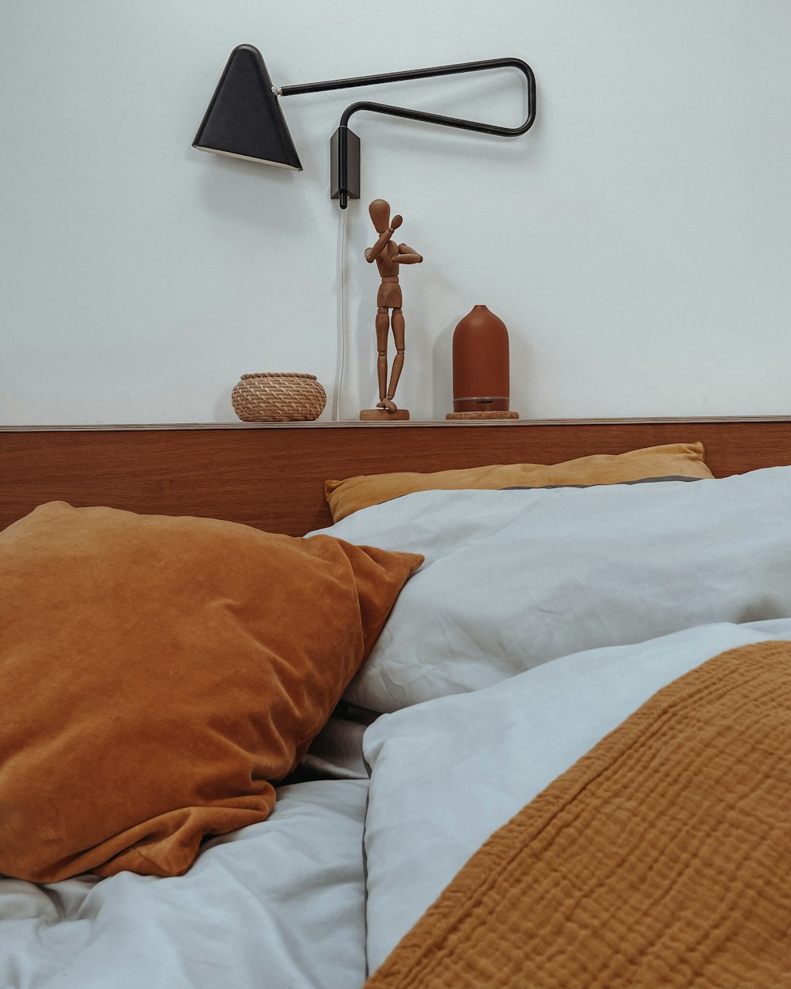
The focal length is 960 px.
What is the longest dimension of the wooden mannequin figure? 0.33 m
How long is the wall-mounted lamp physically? 0.51 m
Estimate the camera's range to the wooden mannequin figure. 1.47 m
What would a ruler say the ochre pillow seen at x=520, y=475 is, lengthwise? 0.47 m
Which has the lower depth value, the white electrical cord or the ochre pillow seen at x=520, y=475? The ochre pillow
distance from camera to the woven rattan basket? 1.35 m
